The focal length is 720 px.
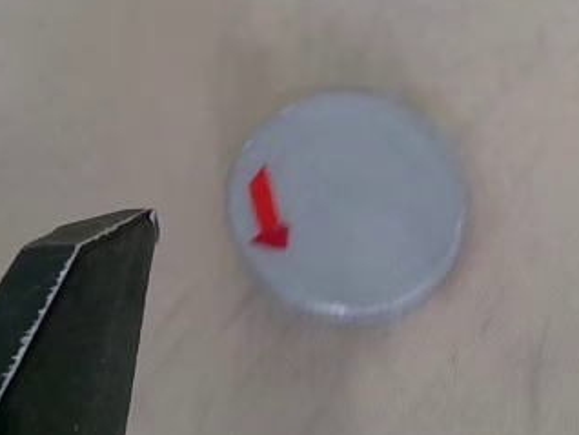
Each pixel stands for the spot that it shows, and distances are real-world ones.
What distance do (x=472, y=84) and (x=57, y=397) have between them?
125 millimetres

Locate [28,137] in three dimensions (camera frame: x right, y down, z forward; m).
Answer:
(-0.057, -0.018, 0.159)

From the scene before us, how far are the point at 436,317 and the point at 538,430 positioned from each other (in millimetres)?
28

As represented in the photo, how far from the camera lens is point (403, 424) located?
13.8 cm

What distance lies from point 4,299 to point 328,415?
0.08 m

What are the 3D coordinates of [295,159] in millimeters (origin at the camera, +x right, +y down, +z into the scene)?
(1, -13, 154)

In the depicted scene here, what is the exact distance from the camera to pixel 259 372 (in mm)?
140

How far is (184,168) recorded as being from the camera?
0.15m

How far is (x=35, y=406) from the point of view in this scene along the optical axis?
0.07 m

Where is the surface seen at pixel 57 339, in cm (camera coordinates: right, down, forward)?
(-2.2, 1.1, 7.0)

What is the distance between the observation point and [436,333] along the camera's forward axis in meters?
0.14

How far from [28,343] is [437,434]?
9.3 cm

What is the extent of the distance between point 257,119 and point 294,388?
0.192ft

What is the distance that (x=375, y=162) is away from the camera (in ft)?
0.51

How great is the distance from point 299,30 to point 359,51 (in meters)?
0.01

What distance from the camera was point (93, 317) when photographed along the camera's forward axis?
0.08 meters

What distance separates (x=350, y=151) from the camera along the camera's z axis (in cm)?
15.5

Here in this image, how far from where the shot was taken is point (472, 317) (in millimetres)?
144
